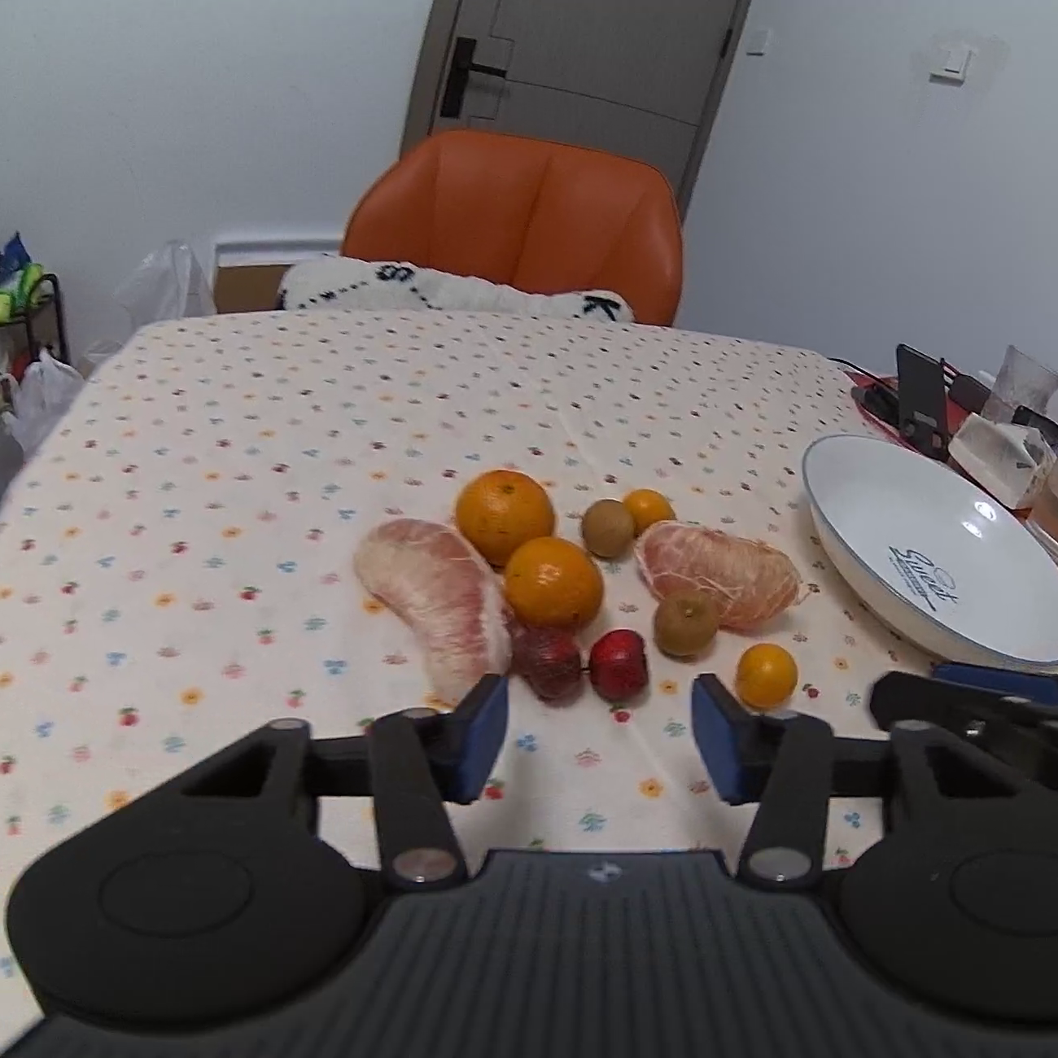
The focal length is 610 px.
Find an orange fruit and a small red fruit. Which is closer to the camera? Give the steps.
Orange fruit: at (502, 509), depth ~ 24.5 cm
Small red fruit: at (619, 670), depth ~ 21.0 cm
Depths: 21.0 < 24.5
Closer to the camera: small red fruit
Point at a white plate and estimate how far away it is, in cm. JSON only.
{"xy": [932, 553], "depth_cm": 35.9}
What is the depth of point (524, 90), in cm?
129.6
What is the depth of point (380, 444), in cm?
31.2
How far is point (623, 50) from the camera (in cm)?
128.8
